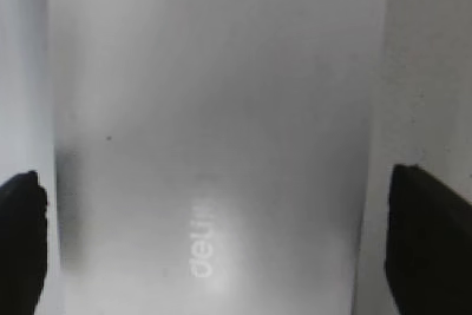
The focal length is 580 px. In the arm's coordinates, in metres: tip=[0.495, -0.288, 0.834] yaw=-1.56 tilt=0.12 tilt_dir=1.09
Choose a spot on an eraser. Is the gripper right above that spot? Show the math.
Eraser: at (211, 131)
Spot straight below the gripper: (214, 207)
Error right in the picture ≈ 0.000 m
Error up in the picture ≈ 0.020 m
Picture right, in the arm's axes = (cos(yaw), sin(yaw)) = (cos(-1.56), sin(-1.56)) = (0.011, -1.000)
Picture up, in the arm's axes = (-sin(yaw), cos(yaw)) = (1.000, 0.011)
Move = error right · picture right + error up · picture up = 0.000 · (0.011, -1.000) + 0.020 · (1.000, 0.011) = (0.020, 0.000) m
New position = tip + move = (0.495, -0.288) + (0.020, 0.000) = (0.515, -0.288) m
Distance to move = √(0.020² + 0.000²) = 0.02000 m
Lined up (within 0.02 m)? 0.02000 ≥ 0.02, so no
